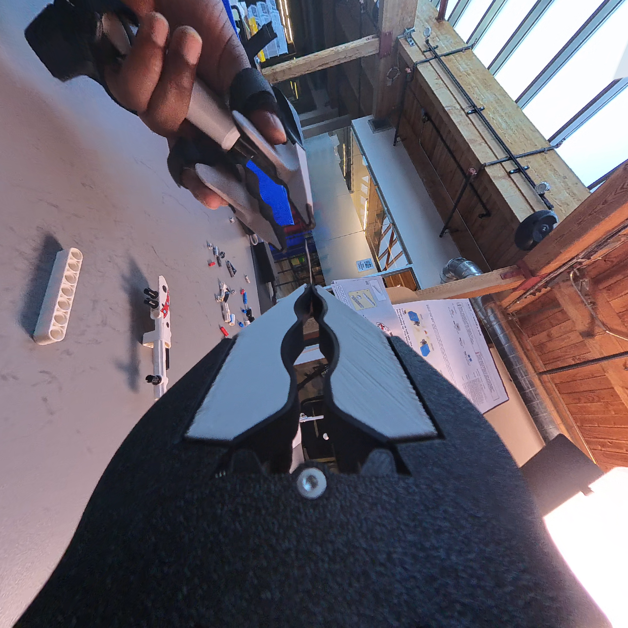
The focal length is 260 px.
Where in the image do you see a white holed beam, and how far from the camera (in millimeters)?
[59, 295], 131 millimeters

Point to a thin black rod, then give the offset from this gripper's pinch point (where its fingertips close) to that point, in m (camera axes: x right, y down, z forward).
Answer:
(311,264), offset (-0.052, -0.913, 4.746)

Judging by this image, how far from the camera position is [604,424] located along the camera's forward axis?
2.897 meters

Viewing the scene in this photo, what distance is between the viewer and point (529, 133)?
345.2 centimetres

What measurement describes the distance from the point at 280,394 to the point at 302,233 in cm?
487.4

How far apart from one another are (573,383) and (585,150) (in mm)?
2794

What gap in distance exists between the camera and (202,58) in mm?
170

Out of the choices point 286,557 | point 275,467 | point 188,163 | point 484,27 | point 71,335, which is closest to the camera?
point 286,557

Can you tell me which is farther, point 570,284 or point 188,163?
point 570,284

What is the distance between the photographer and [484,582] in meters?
0.040

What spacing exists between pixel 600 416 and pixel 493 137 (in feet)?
11.840

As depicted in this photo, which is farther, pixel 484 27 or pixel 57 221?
pixel 484 27

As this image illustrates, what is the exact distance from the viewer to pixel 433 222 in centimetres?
464.0

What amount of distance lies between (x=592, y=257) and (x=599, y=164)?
1.631 metres

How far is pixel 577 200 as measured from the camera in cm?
298.2

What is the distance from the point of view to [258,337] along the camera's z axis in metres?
0.097

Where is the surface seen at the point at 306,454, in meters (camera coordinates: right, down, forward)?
(-0.062, 1.175, 2.208)

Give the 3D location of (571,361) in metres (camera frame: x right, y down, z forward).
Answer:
(3.035, 0.557, 3.105)

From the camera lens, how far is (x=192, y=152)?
0.594 feet
